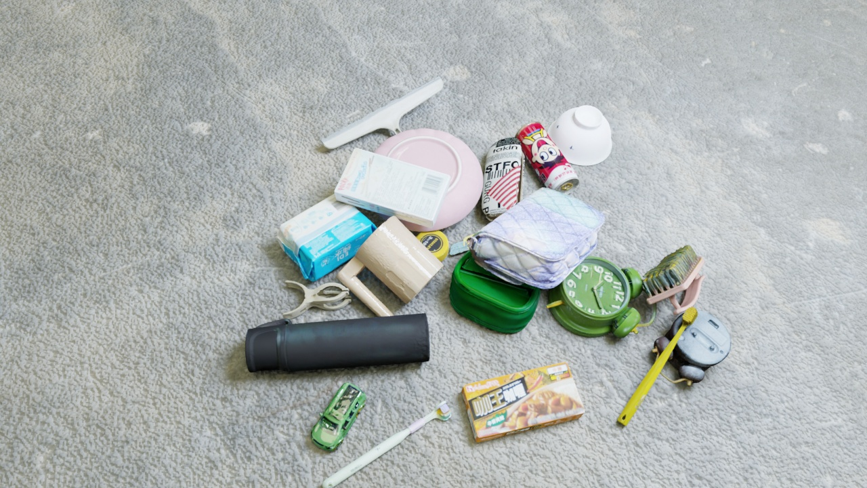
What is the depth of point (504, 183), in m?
0.997
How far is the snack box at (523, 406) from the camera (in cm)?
84.5
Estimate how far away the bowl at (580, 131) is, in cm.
109.3
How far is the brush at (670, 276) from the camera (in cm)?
93.0
